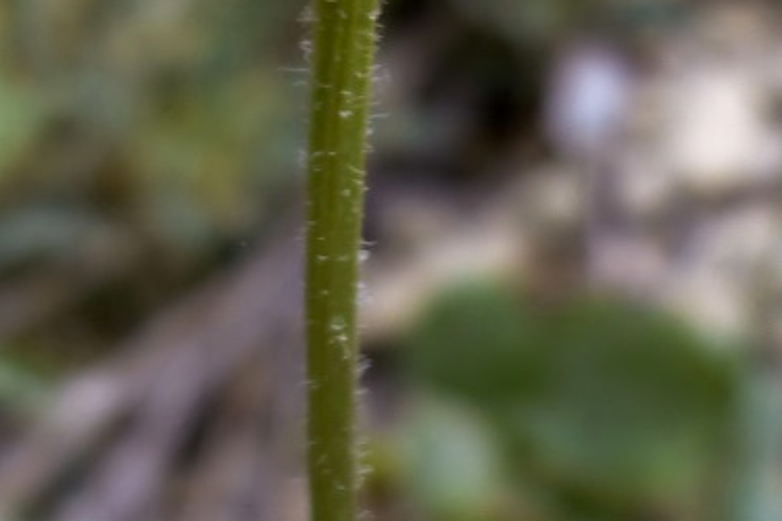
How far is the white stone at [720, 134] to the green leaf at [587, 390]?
about 2.9 cm

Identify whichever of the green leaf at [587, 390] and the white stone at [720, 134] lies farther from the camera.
the white stone

